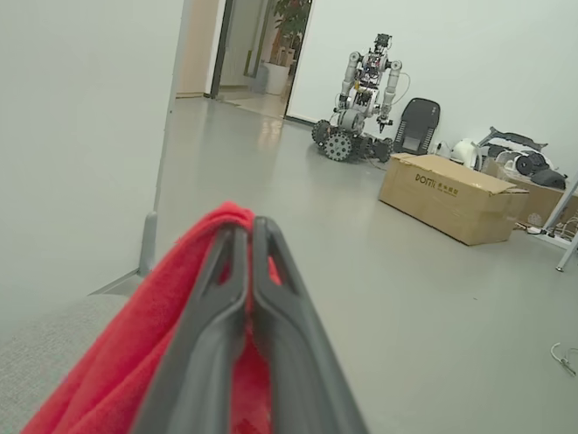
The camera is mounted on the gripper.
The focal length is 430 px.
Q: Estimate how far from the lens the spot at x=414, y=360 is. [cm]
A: 127.1 centimetres
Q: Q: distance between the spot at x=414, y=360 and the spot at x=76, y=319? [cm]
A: 103.4 centimetres
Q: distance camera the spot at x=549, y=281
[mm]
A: 2129 millimetres
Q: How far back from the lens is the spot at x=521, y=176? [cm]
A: 339.9 centimetres
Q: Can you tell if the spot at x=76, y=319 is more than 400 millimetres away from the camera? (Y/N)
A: Y
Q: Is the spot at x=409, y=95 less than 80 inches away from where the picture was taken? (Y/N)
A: N
